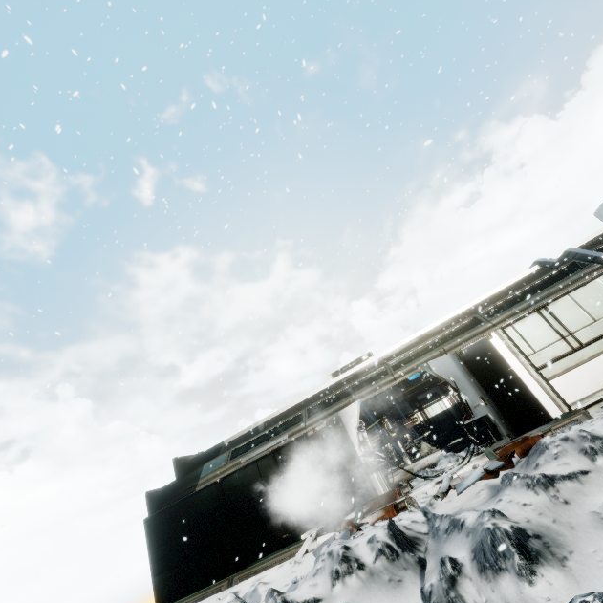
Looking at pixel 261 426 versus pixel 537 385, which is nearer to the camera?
pixel 537 385

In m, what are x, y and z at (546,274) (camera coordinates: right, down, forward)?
(8.34, -0.89, 10.44)

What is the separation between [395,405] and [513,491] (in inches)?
478

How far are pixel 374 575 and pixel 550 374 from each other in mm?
7130

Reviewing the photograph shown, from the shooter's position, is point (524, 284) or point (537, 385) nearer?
point (537, 385)

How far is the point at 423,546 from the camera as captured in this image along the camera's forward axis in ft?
19.0

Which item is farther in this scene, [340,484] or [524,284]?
[524,284]

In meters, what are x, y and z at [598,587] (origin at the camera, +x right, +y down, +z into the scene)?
(3.47, 3.34, 3.55)

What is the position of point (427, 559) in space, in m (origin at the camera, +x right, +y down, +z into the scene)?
(2.22, 4.55, 5.34)

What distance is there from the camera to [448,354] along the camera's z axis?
9.50 m

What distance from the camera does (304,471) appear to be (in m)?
10.0

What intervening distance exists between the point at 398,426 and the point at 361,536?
1177 cm

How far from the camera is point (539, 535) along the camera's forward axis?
169 inches

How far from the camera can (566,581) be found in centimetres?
375

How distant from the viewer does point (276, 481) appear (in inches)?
403

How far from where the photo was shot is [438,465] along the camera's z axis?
932cm

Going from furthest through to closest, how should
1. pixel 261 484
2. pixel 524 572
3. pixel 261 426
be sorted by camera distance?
pixel 261 426 → pixel 261 484 → pixel 524 572

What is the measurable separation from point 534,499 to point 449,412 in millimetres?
12467

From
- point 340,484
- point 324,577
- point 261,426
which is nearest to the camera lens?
point 324,577

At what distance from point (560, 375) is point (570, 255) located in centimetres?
455

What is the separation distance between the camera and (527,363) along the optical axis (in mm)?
8930

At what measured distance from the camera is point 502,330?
9.45 metres

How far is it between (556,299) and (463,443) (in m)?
8.25
